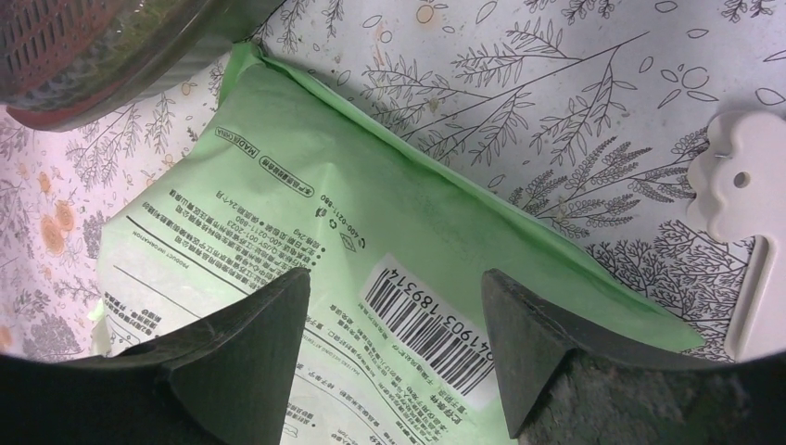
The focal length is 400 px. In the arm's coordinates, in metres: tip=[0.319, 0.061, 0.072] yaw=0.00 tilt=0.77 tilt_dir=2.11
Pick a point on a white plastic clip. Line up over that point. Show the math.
White plastic clip: at (738, 171)
Where the gripper would land: (418, 259)
Offset right in the image ≈ 0.106 m
Offset up in the image ≈ 0.039 m
Image right, in the arm's axes = (cos(yaw), sin(yaw)) = (cos(0.00), sin(0.00)) = (1.000, 0.000)
Image up, in the arm's axes = (-sin(yaw), cos(yaw)) = (0.000, 1.000)
Move = offset right × image right + offset up × image up = 0.106 × (1.000, 0.000) + 0.039 × (0.000, 1.000) = (0.106, 0.039) m
New position = tip + move = (0.319, 0.061) + (0.106, 0.039) = (0.425, 0.100) m
Distance to move = √(0.106² + 0.039²) = 0.113 m
Lined up before moving (within 0.02 m)? 0.113 ≥ 0.02, so no
